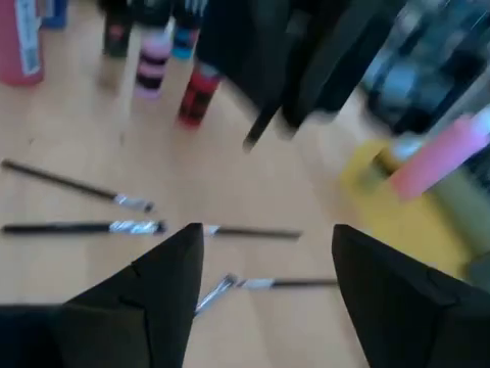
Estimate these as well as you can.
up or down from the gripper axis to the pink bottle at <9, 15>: Up.
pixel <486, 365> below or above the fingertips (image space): Below.
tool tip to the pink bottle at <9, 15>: 342 mm.
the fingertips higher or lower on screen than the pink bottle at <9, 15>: Lower.
